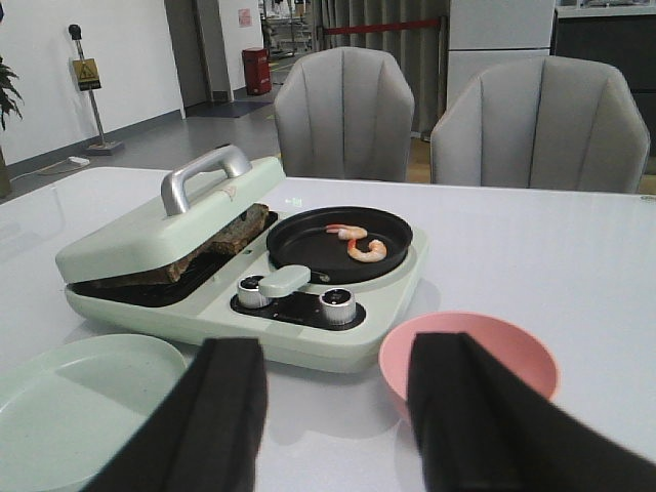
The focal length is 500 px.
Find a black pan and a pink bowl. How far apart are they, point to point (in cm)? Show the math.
Black pan: pixel (299, 241), depth ≈ 60.5 cm
Pink bowl: pixel (525, 356), depth ≈ 43.0 cm
Difference across the image ≈ 22.1 cm
Depth difference = 60.5 − 43.0 = 17.5 cm
Straight-line distance = √(difference across the image² + depth difference²) = √(22.1² + 17.5²) = 28.2 cm
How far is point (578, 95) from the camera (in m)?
1.204
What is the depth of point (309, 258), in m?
0.563
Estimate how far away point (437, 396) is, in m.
0.088
